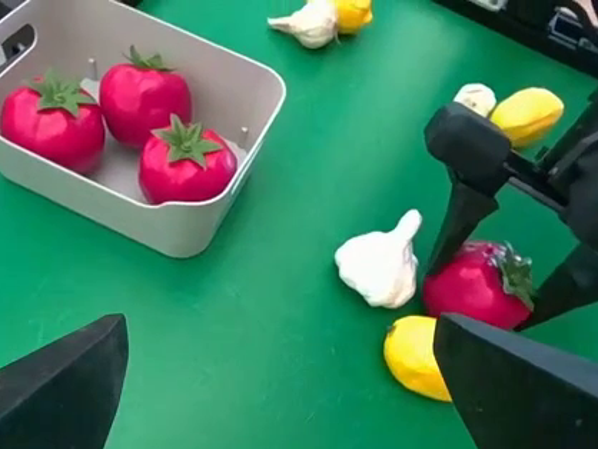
**Question:** If the picture were mirrored vertically, on which side of the red tomato at (481,288) would the garlic bulb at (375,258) show up, right or left? Format: JSON
**Answer:** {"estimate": "left"}

**Question:** If someone said the camera shows the garlic bulb on the gripper's right, would you agree or disagree? Format: JSON
**Answer:** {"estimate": "agree"}

**Question:** To slide the lemon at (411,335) away from the centre of the photo, which side of it should you push on, left or right? Format: JSON
**Answer:** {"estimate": "left"}

**Question:** Which half, top or bottom, does the red tomato at (481,288) occupy after the frame is given a three-quarter turn clockwise? Format: JSON
**Answer:** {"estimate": "top"}

**Question:** To move the lemon away from the middle of the image, do I slide it right or left? Format: JSON
**Answer:** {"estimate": "right"}

